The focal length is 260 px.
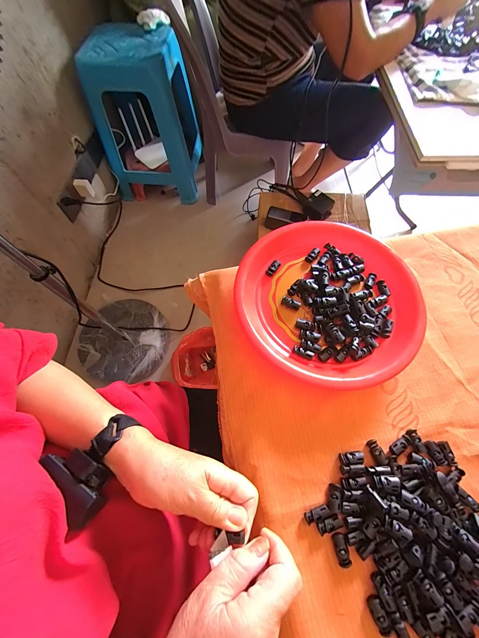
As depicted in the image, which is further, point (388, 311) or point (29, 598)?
point (388, 311)

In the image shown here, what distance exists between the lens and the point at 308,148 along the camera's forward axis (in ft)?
3.699

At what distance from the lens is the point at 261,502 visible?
28.9 cm

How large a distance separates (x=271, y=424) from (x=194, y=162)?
1240mm

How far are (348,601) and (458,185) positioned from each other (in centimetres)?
84.2

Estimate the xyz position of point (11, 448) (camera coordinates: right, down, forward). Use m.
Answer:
(-0.205, 0.117, 0.230)

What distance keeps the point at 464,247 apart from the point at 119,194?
1.207 m

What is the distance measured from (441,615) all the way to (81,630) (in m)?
0.318

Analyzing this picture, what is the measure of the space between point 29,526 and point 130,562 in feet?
0.343

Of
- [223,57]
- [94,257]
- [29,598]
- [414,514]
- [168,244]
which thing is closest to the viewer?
[29,598]

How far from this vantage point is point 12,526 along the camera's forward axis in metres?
0.184

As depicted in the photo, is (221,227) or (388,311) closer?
(388,311)

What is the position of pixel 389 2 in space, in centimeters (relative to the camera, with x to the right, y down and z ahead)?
(45.6, -96.4, 78.3)

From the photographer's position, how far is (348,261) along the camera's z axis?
0.402 m

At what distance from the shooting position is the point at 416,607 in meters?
0.250

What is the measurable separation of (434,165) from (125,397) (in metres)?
0.723

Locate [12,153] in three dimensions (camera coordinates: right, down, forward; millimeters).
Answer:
(-578, -420, 654)

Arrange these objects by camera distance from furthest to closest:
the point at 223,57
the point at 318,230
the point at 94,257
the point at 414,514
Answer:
the point at 94,257
the point at 223,57
the point at 318,230
the point at 414,514

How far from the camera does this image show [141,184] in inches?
43.30

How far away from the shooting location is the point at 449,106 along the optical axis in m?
0.567

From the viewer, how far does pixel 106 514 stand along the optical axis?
9.83 inches

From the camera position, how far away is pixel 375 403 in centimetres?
33.5

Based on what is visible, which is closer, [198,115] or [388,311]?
[388,311]
